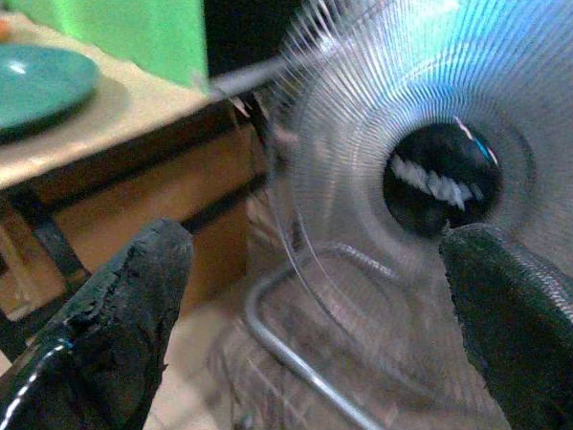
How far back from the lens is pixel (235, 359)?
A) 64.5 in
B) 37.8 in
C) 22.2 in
C
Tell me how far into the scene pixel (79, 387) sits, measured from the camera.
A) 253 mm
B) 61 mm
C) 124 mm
B
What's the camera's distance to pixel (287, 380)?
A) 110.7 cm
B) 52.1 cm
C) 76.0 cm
B
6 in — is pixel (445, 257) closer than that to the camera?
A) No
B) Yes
B
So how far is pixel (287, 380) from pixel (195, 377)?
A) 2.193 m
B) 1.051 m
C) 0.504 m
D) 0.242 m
C
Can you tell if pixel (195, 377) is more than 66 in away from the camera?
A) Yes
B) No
B
